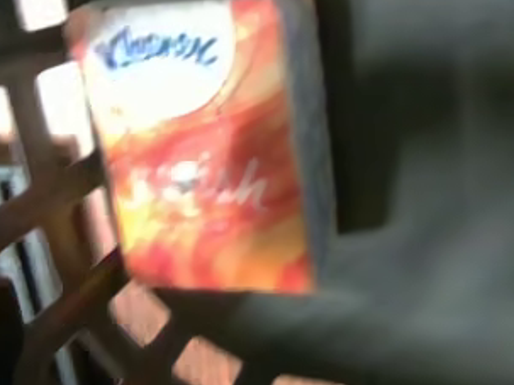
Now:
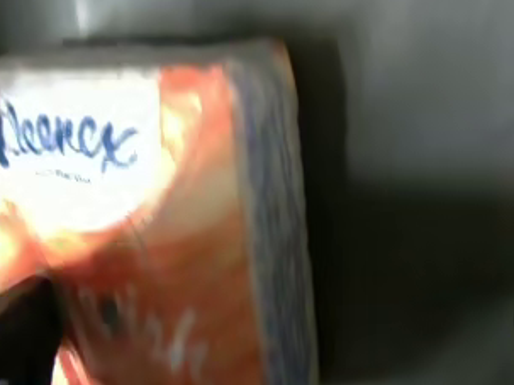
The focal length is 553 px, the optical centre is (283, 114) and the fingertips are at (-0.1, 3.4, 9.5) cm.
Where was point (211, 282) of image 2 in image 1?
[264, 140]
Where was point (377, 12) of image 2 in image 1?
out of view
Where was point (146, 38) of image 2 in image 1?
out of view
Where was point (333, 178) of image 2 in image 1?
[341, 77]
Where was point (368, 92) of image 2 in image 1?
[368, 11]
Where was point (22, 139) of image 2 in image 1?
[134, 51]
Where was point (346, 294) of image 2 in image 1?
[355, 162]
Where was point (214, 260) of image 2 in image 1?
[266, 125]
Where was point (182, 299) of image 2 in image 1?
[244, 153]
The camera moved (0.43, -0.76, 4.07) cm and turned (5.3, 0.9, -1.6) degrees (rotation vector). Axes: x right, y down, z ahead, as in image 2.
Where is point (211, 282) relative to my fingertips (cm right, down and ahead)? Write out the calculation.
In image 1: (264, 140)
Lens distortion: small
With the camera's turn undone = (264, 140) rotated by (-5.3, -0.9, 1.6) degrees = (254, 191)
Disparity in y = 191 − 282 = -91 px
Pixels from centre = 191 − 114 = 77 px
Depth = (focal length × move down − pixels from centre × move ahead) ÷ disparity = (553 × (-0.76) − 77 × 4.07) ÷ (-91) = (-420.28 − 313.39) ÷ (-91) = -733.67 ÷ (-91) = 8.1 cm
Right of the camera = (x − centre x) × depth ÷ focal length = (211 − 283) × 8.1 ÷ 553 = -1.1 cm
Down from the camera = (y − centre y) × depth ÷ focal length = (282 − 114) × 8.1 ÷ 553 = 2.5 cm
From the fingertips = (right, down, depth) − fingertips = (-1.1, 2.5, 8.1) − (-0.1, 3.4, 9.5) = (-1.0, -0.9, -1.4) cm
Is that point where the fingertips would close? maybe
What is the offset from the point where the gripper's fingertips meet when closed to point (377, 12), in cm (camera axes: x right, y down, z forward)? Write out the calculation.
In image 1: out of view, so can't triangulate
Depth ≈ 9.0 cm
Right of the camera = (x − centre x) × depth ÷ focal length = (377 − 283) × 9.0 ÷ 553 = 1.5 cm
Down from the camera = (y − centre y) × depth ÷ focal length = (12 − 114) × 9.0 ÷ 553 = -1.7 cm
From the fingertips = (right, down, depth) − fingertips = (1.5, -1.7, 9.0) − (-0.1, 3.4, 9.5) = (1.6, -5.1, -0.5) cm
Is that point where the fingertips would close? no
